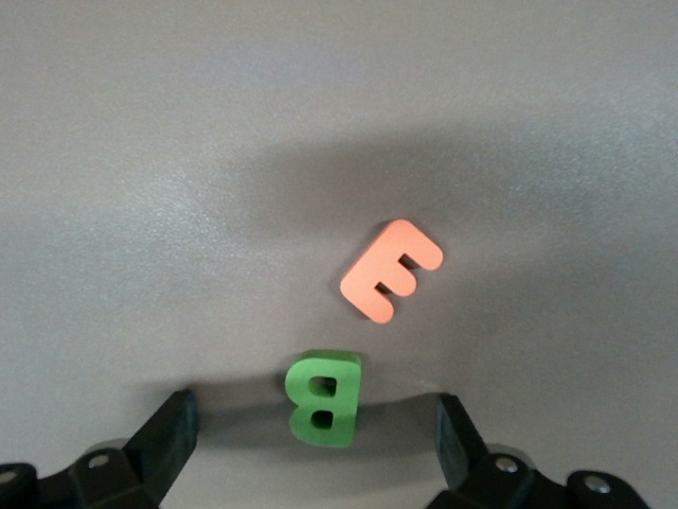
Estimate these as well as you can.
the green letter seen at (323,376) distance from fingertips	2.6 cm
